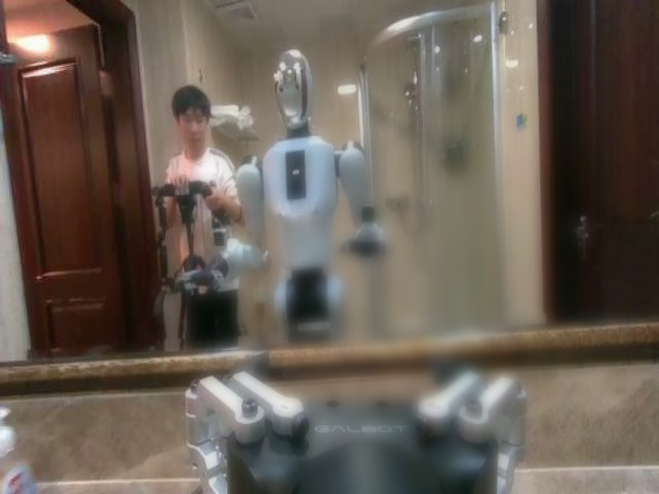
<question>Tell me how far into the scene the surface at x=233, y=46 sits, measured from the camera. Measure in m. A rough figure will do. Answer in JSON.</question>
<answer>{"value_m": 2.8}</answer>
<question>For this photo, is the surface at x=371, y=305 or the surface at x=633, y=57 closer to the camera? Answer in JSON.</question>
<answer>{"value": "surface at x=633, y=57"}</answer>
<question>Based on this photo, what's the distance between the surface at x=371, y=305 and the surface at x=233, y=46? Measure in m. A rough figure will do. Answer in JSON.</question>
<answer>{"value_m": 2.0}</answer>
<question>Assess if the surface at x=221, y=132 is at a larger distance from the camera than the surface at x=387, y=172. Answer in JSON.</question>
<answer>{"value": false}</answer>
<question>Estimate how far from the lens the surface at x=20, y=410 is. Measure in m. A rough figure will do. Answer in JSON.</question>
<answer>{"value_m": 0.6}</answer>
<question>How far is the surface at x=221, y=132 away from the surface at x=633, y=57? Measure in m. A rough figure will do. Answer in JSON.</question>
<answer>{"value_m": 2.2}</answer>
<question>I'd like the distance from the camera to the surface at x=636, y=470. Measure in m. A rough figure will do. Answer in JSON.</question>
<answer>{"value_m": 0.5}</answer>
